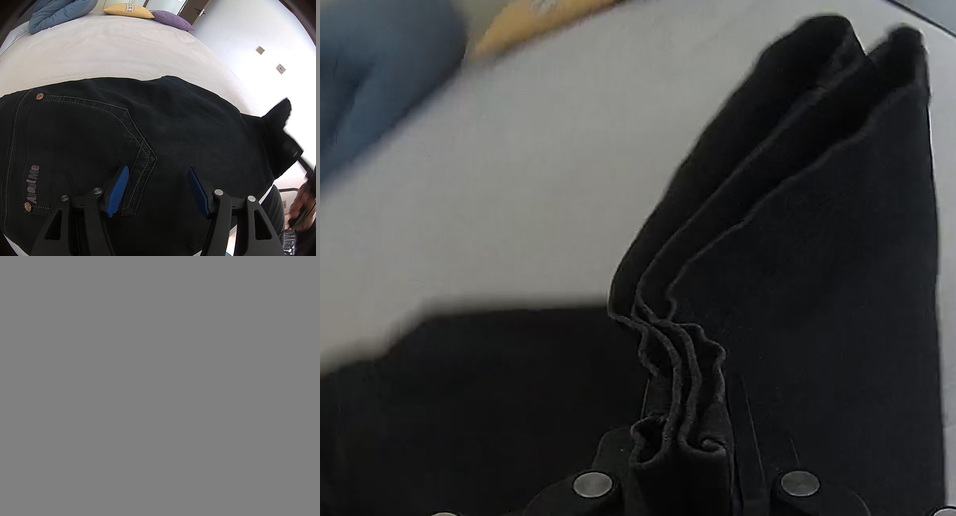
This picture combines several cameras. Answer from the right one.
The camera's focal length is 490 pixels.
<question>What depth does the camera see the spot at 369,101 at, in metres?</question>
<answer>It's 0.829 metres away.</answer>
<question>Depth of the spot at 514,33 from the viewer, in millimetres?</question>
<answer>Around 961 millimetres.</answer>
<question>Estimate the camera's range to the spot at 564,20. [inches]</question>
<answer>Somewhere near 37.2 inches.</answer>
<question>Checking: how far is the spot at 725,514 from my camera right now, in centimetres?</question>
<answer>Depth: 7.4 centimetres.</answer>
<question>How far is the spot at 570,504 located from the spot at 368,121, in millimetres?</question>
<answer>My estimate is 984 millimetres.</answer>
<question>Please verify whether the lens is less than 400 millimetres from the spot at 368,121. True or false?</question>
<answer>False.</answer>
